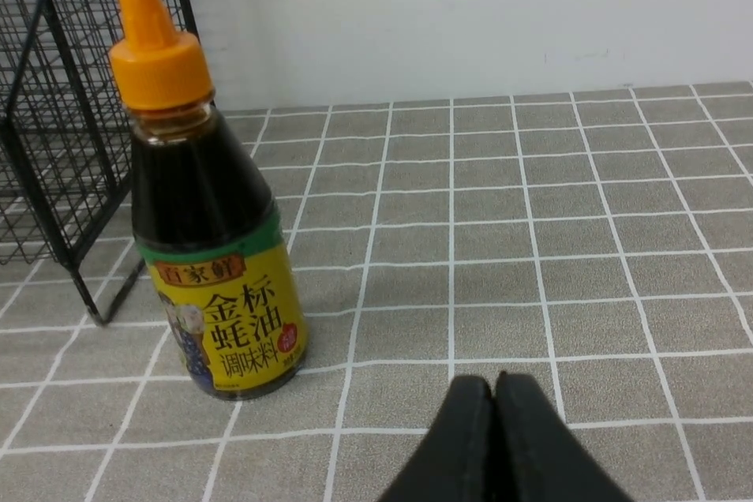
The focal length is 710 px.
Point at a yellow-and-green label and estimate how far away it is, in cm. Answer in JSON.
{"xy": [224, 286], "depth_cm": 28.6}
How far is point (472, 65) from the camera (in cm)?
56.6
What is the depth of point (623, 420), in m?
0.31
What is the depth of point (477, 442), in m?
0.09
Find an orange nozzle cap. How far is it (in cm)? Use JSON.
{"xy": [158, 58], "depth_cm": 24.5}
